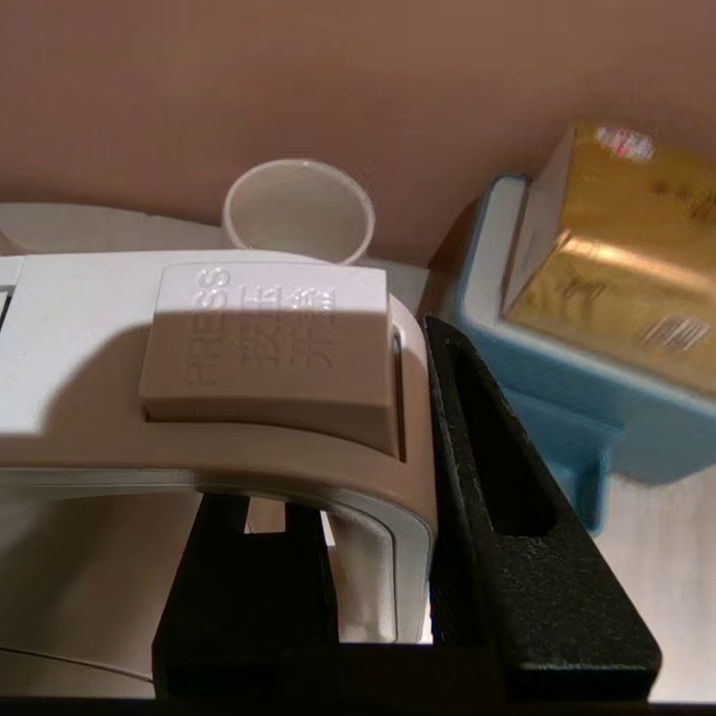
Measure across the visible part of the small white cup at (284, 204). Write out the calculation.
Real size ≈ 7.3 cm
Endpoints: (227, 196), (374, 219)
Apparent size = √((374 - 227)² + (219 - 196)²) = 149 px
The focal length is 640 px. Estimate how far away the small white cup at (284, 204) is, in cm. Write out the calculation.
Distance = focal length × real size / apparent size = 640 × 7.3 / 149 = 31.4 cm
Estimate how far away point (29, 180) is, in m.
0.41
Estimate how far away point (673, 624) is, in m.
0.34
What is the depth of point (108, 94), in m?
0.35
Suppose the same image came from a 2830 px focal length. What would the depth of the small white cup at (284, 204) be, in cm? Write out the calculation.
Distance = focal length × real size / apparent size = 2830 × 7.3 / 149 = 138.7 cm
